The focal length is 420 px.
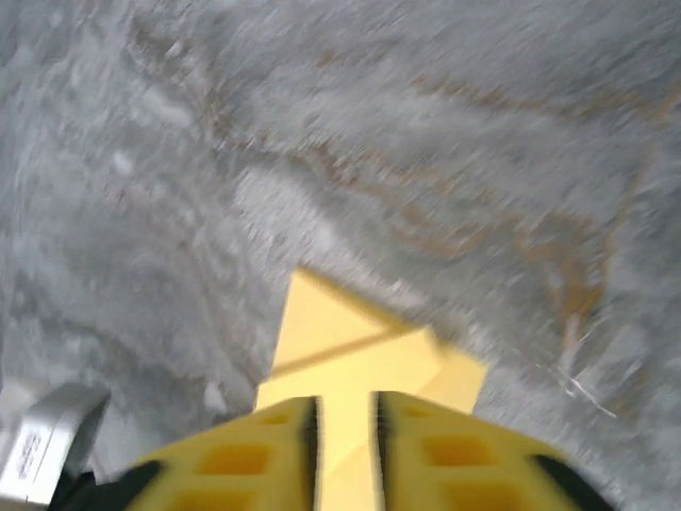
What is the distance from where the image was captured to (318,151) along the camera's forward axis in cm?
17.5

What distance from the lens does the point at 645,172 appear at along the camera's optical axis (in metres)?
0.10

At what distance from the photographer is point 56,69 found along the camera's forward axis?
0.36 metres

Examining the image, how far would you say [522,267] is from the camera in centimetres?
12.6

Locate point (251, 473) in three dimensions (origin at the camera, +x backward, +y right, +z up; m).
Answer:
(-0.066, -0.014, -0.034)

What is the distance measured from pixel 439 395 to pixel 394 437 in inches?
3.31

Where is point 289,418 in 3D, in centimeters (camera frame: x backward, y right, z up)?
(-7.6, -1.0, -3.0)

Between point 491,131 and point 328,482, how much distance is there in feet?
0.52

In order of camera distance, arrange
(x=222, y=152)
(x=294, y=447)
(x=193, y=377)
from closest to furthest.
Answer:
1. (x=294, y=447)
2. (x=222, y=152)
3. (x=193, y=377)

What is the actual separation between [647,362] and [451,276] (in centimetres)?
5.8

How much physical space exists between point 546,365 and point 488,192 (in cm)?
5.5

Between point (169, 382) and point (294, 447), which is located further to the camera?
point (169, 382)

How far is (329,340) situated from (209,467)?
117mm

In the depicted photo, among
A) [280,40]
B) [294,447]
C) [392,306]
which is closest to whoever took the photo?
[294,447]

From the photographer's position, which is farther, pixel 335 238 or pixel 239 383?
pixel 239 383

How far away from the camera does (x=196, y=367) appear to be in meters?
0.25

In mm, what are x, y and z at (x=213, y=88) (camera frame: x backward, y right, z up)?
(-220, -68, 89)

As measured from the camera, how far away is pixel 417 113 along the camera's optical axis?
0.476ft

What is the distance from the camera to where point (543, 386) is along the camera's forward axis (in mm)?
124

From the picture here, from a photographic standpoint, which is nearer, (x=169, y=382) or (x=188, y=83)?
(x=188, y=83)

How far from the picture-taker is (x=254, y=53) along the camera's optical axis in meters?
0.20

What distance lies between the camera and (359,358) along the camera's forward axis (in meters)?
0.17

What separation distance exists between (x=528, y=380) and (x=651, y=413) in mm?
31
